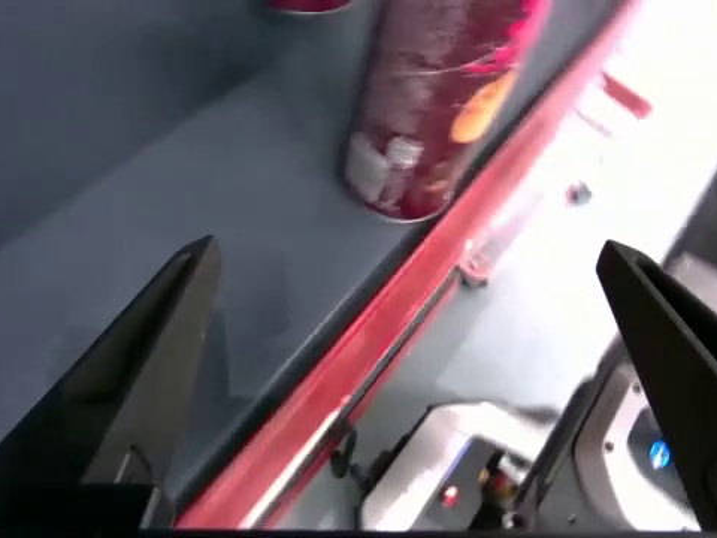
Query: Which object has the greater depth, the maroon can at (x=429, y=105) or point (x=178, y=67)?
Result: point (x=178, y=67)
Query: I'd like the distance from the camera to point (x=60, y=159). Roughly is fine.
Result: 10 inches
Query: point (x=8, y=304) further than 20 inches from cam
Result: no
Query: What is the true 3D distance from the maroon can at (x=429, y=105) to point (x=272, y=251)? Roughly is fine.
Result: 4 inches
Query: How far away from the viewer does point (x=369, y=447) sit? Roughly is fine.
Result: 42 inches
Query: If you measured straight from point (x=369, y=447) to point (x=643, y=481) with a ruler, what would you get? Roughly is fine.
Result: 30 inches
